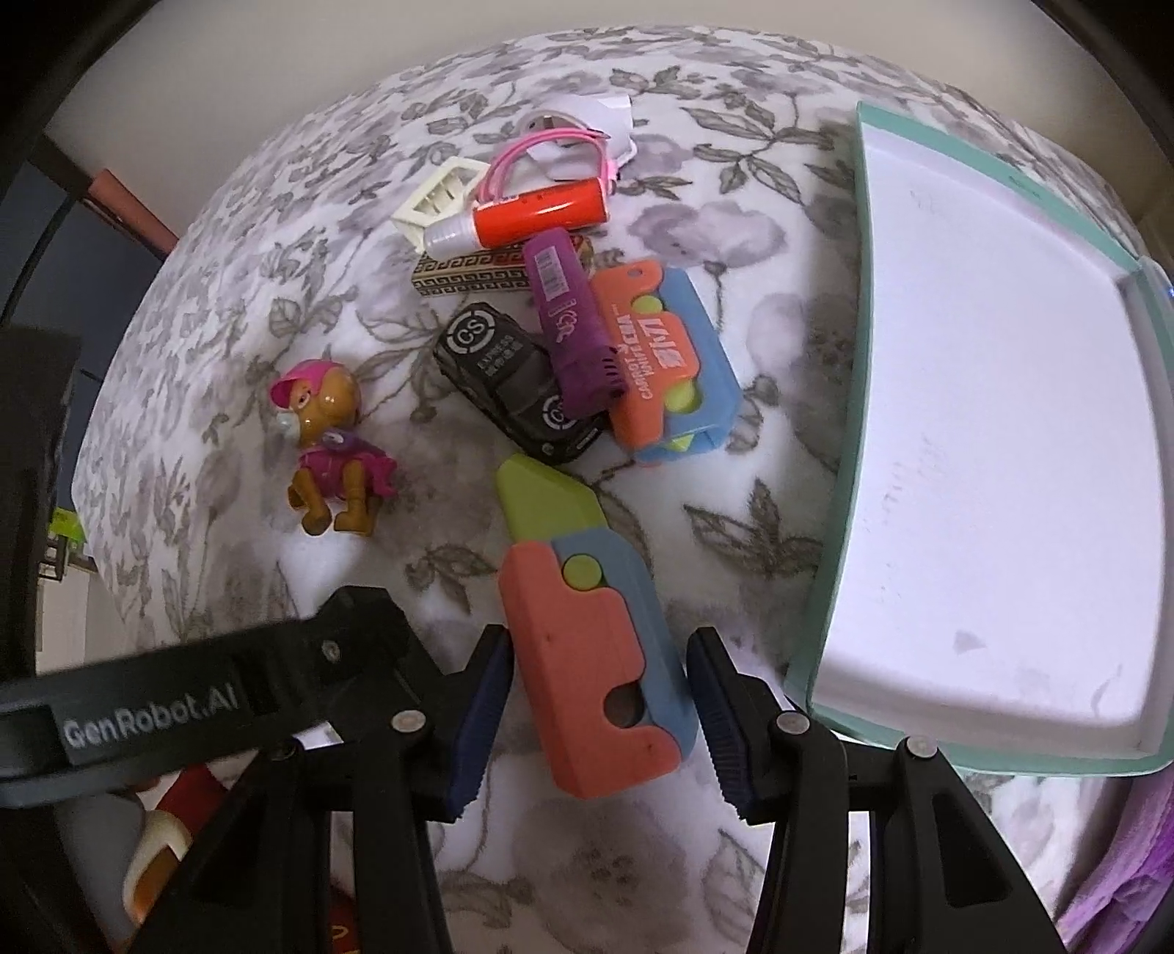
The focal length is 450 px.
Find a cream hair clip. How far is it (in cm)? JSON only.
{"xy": [432, 199], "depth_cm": 16.9}
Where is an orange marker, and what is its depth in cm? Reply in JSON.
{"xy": [527, 213], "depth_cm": 14.2}
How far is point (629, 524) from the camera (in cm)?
14.2
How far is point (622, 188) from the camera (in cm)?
17.7
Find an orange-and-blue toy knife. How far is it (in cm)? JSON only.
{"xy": [595, 646], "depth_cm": 10.8}
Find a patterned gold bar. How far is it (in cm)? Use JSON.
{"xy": [470, 277], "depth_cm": 16.7}
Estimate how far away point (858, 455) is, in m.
0.103
